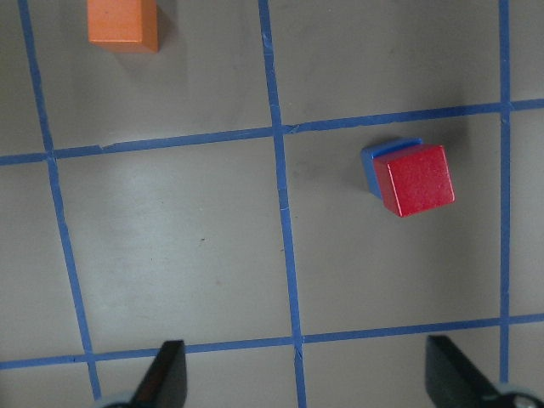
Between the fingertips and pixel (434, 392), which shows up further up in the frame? The fingertips
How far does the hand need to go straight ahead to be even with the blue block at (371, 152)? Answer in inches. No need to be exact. Roughly 9in
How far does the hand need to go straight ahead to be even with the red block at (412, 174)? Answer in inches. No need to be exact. Roughly 7in
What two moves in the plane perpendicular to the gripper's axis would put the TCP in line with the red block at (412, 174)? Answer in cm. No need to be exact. Right 10cm, up 6cm
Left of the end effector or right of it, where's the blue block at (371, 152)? Right
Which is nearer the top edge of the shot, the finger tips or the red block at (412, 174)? The red block at (412, 174)
